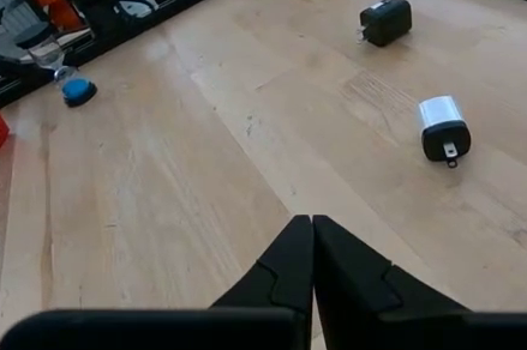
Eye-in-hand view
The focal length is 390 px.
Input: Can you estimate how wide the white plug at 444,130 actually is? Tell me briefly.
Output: Best guess: 3 cm.
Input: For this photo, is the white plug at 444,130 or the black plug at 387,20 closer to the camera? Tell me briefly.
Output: The white plug is in front.
